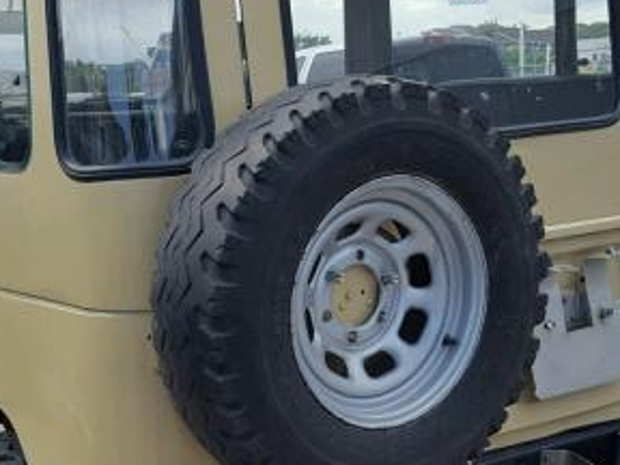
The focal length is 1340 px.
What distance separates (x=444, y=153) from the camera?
2.84 meters

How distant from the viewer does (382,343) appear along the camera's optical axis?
2.98m

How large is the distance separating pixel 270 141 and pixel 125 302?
482 mm

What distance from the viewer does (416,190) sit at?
2.88 metres

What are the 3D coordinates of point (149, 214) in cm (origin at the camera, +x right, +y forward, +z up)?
(-34, 285, 4)

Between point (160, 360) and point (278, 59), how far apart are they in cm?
76

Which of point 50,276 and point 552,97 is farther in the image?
point 552,97

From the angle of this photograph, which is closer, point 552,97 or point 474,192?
point 474,192

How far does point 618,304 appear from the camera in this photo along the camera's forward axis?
3.54 meters

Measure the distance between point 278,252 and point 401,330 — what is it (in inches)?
19.6

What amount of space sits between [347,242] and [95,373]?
2.01 feet

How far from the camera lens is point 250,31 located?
299 cm

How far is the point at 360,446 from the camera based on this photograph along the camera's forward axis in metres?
2.78

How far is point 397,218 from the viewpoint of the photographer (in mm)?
2924

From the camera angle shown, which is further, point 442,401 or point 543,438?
point 543,438

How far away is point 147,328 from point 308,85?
624 mm

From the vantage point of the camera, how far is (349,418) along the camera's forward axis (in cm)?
284

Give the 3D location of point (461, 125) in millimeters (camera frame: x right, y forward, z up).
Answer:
(319, 2870, 224)

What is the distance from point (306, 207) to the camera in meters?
2.67

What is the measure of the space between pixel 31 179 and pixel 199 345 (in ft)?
2.15

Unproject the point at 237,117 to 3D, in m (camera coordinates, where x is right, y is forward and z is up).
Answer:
(-0.16, 2.95, 0.25)
